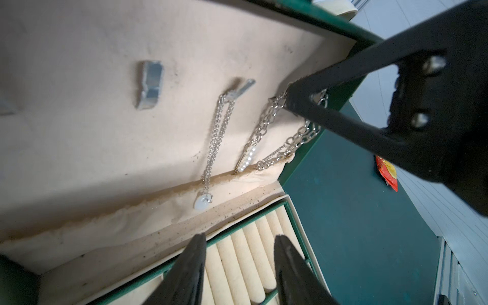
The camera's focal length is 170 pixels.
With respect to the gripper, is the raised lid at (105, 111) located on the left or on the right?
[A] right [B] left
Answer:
B
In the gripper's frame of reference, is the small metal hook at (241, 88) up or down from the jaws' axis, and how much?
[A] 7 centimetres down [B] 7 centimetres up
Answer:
B
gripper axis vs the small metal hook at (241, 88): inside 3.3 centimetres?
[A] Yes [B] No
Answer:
B
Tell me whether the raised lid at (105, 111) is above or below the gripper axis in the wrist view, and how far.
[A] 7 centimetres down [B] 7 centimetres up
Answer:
B
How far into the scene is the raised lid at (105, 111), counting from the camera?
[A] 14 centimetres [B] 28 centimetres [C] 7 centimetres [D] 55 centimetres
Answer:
C
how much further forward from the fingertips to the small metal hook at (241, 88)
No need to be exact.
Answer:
4 centimetres.
